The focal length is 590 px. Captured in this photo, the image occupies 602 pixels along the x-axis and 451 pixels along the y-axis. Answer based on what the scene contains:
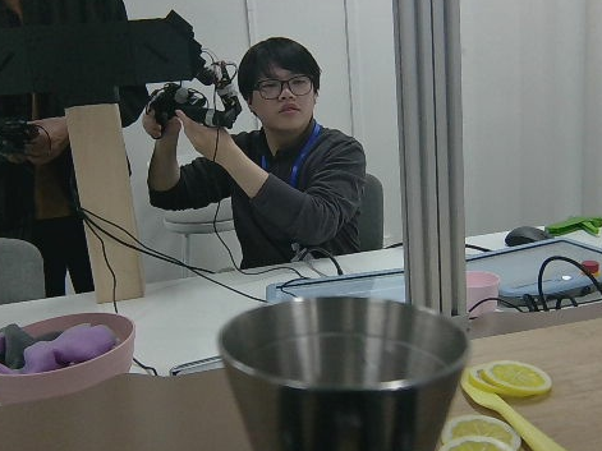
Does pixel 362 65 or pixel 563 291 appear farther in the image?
pixel 362 65

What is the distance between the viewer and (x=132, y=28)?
1.100m

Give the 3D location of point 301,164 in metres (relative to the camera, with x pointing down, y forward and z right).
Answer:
(-0.144, 1.397, 0.000)

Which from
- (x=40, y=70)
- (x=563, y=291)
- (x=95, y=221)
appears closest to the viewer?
(x=563, y=291)

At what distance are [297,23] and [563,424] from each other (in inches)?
87.66

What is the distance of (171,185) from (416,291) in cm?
89.5

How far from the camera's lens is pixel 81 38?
1.081 m

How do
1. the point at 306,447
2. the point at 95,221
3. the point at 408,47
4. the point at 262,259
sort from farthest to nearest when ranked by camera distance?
the point at 262,259 > the point at 95,221 > the point at 408,47 > the point at 306,447

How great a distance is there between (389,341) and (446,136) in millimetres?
520

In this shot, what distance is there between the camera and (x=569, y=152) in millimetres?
2547

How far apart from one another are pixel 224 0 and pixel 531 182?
5.258 ft

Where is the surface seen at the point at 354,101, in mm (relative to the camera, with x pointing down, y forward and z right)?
(-537, 2576, 232)

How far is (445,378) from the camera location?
3.95 inches

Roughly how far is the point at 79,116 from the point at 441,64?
0.759 m

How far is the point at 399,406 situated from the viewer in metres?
0.096

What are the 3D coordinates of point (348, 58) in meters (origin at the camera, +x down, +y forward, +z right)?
(-0.714, 2.531, 0.201)

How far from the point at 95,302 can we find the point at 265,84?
59.4 centimetres

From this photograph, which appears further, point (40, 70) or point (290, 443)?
point (40, 70)

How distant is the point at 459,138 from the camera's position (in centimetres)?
62.4

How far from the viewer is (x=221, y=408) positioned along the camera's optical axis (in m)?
0.563

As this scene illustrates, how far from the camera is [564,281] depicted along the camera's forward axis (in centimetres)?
102.2

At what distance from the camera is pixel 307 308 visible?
135 mm

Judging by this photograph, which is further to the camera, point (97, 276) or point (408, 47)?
point (97, 276)
